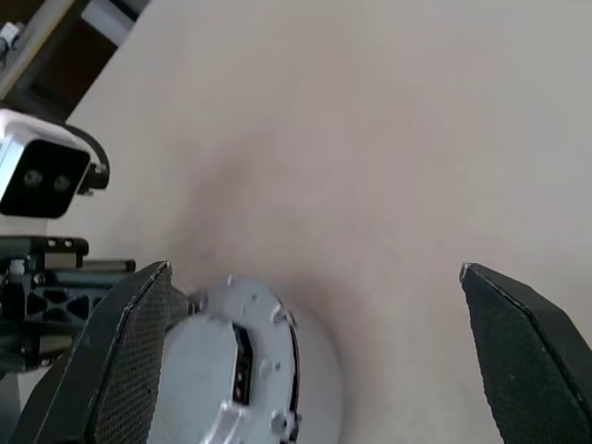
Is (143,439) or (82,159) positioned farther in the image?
(82,159)

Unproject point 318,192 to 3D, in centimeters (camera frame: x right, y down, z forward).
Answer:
(1.1, -1.4, 22.2)

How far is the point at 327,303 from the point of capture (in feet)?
0.61

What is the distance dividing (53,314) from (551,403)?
0.593 ft

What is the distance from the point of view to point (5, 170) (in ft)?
0.64

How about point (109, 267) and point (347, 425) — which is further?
point (109, 267)

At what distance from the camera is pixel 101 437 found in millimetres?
61

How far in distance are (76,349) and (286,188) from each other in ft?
0.58

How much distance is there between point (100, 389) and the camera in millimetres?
63

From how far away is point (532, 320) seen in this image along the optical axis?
0.08 meters

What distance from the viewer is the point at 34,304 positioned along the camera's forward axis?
18.6cm

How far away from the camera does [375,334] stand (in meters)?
0.17

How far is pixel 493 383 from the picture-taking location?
3.48 inches

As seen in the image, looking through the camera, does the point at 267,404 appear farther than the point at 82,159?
No

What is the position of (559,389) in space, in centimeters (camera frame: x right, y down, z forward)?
(3.9, 2.5, 7.2)

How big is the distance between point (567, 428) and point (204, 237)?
8.52 inches

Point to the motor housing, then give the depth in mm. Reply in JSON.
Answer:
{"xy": [317, 397], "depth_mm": 151}

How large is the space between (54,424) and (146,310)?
0.03 meters
